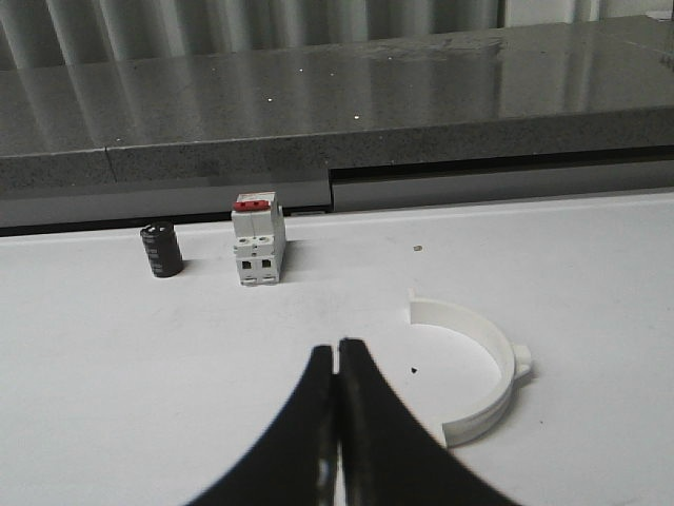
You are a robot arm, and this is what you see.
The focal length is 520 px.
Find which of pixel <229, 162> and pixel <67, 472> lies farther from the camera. pixel <229, 162>
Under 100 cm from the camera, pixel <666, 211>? yes
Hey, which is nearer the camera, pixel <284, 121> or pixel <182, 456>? pixel <182, 456>
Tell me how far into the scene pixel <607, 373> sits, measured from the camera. around 34.3 cm
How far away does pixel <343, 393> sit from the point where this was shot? around 9.0 cm
